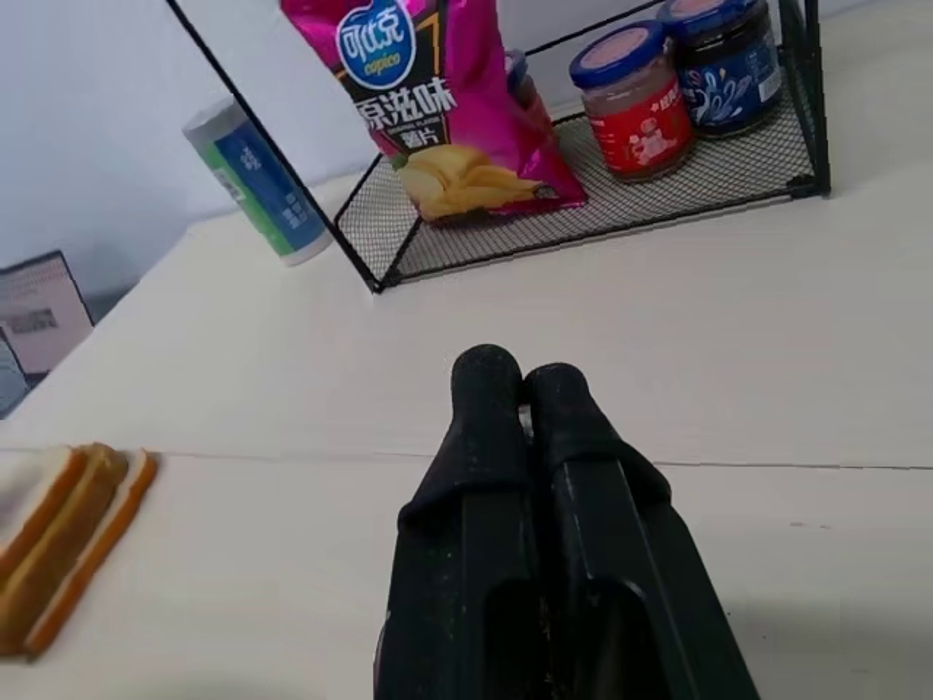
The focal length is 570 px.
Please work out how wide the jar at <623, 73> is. 5.5cm
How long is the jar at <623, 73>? 9.4cm
